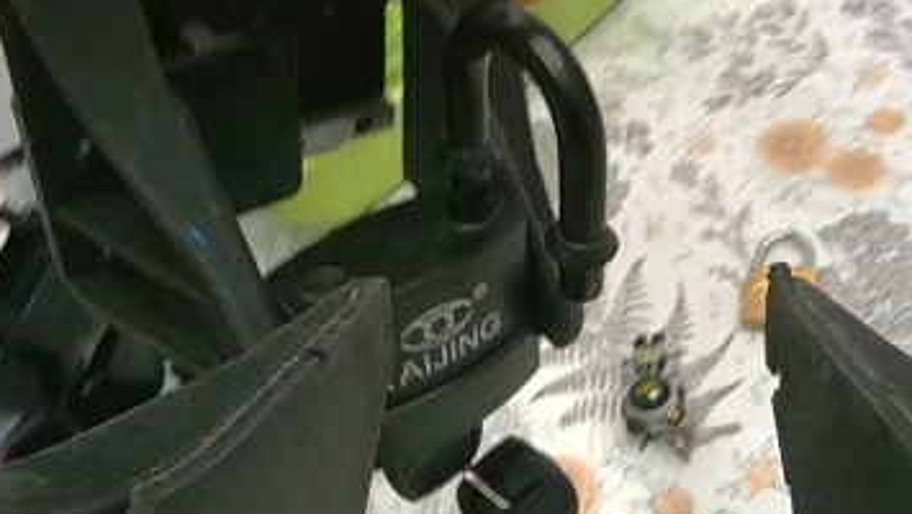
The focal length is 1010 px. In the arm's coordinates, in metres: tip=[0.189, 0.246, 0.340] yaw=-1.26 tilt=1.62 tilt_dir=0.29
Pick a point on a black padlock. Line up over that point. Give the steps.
Black padlock: pixel (520, 505)
Going straight down, the gripper lands: below the image
Gap right in the image ≈ -0.048 m
Gap up in the image ≈ 0.024 m
Image right, in the arm's axes = (cos(yaw), sin(yaw)) = (cos(-1.26), sin(-1.26)) = (0.306, -0.952)
Image up, in the arm's axes = (-sin(yaw), cos(yaw)) = (0.952, 0.306)
Move = gap right × image right + gap up × image up = -0.048 × (0.306, -0.952) + 0.024 × (0.952, 0.306) = (0.008, 0.053) m
New position = tip + move = (0.189, 0.246) + (0.008, 0.053) = (0.197, 0.299) m
Distance to move = √(0.008² + 0.053²) = 0.054 m
Lined up to begin with (within 0.02 m)? 0.054 ≥ 0.02, so no
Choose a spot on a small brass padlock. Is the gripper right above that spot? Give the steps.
Small brass padlock: pixel (787, 242)
Going straight down, the gripper lands: below the image
Gap right in the image ≈ 0.020 m
Gap up in the image ≈ 0.253 m
Image right, in the arm's axes = (cos(yaw), sin(yaw)) = (cos(-1.26), sin(-1.26)) = (0.306, -0.952)
Image up, in the arm's axes = (-sin(yaw), cos(yaw)) = (0.952, 0.306)
Move = gap right × image right + gap up × image up = 0.020 × (0.306, -0.952) + 0.253 × (0.952, 0.306) = (0.247, 0.058) m
New position = tip + move = (0.189, 0.246) + (0.247, 0.058) = (0.436, 0.304) m
Distance to move = √(0.247² + 0.058²) = 0.254 m
Lined up (within 0.02 m)? 0.254 ≥ 0.02, so no
